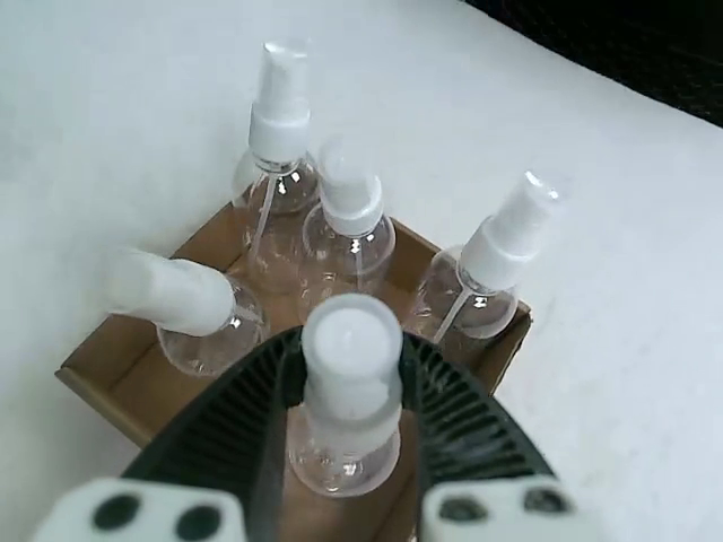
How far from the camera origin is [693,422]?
29.1 cm

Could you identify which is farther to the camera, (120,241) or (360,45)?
(360,45)

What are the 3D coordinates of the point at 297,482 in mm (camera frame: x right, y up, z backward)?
(-36, -102, -247)

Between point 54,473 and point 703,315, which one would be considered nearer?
point 54,473

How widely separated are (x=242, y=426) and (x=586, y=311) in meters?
0.271

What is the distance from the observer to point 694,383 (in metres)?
0.303

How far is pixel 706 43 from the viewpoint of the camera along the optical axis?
430 millimetres

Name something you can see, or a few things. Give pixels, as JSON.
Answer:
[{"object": "box wall", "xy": [106, 390]}]

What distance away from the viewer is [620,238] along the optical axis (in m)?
0.346

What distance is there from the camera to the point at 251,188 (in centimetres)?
22.3

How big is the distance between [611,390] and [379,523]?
152mm

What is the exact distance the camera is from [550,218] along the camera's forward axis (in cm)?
16.2

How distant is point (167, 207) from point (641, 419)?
30.3 centimetres

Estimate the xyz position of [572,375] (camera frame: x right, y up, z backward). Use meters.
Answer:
(0.115, -0.060, -0.295)

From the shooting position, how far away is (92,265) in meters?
0.287

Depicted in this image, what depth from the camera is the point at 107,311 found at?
0.276 metres

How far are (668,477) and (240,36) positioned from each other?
1.329ft

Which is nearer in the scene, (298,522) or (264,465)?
(264,465)
